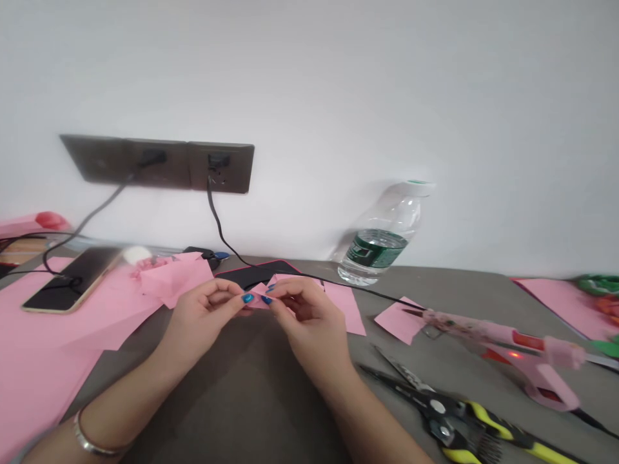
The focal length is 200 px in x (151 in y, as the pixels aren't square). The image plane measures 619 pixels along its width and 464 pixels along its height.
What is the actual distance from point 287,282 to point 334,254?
21.0 cm

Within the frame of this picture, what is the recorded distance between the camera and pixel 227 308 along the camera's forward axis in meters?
0.20

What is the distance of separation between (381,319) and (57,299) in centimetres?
50.4

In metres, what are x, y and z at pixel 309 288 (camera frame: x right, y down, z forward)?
(-0.001, 0.080, 0.229)

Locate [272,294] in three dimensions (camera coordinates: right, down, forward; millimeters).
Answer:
(-40, 93, 228)

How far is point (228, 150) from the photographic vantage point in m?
0.23

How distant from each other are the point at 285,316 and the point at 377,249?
186mm

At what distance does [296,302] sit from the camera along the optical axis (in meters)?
0.26

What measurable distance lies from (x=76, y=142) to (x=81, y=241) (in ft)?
0.85

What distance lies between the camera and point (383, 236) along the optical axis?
0.37 meters

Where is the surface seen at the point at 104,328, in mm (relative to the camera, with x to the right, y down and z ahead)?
(-246, 165, 178)

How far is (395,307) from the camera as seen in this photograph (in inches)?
14.36

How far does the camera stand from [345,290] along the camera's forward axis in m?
0.37

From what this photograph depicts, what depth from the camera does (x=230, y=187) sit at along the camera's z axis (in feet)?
0.88

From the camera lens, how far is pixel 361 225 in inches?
14.12

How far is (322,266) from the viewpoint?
0.43 metres
